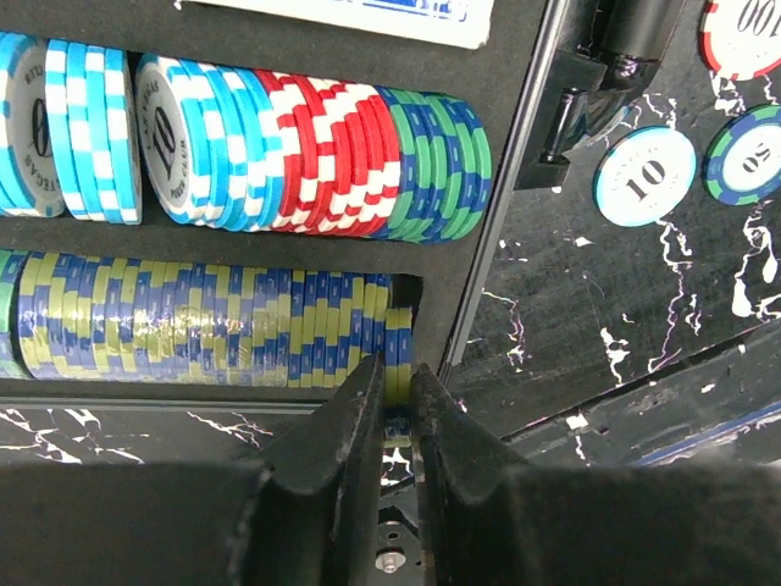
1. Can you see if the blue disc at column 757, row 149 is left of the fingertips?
no
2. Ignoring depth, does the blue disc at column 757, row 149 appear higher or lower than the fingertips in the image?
higher
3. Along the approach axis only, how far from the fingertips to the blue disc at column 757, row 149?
about 0.092 m
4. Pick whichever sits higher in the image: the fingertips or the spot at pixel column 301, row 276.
the spot at pixel column 301, row 276
